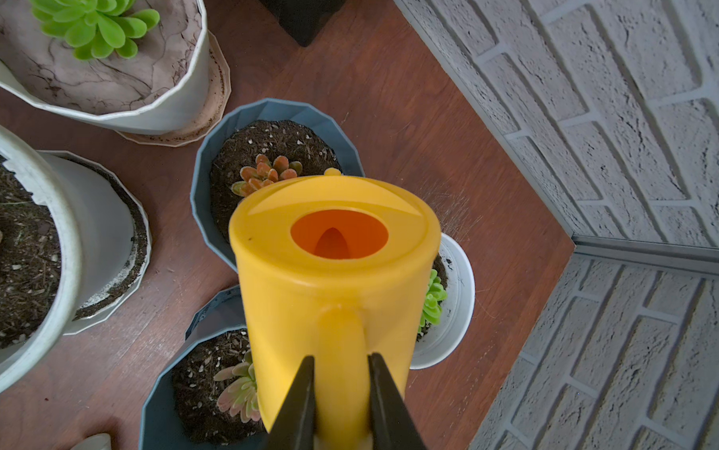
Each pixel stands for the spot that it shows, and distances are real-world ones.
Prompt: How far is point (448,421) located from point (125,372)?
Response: About 47.4 centimeters apart.

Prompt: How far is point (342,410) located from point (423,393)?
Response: About 45.1 centimeters apart.

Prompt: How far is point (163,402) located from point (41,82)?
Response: About 23.6 centimeters apart.

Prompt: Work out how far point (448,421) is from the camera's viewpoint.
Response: I'd say 46.9 centimeters.

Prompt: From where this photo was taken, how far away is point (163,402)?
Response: The depth is 21.5 centimeters.

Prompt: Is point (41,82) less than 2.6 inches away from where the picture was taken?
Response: No.

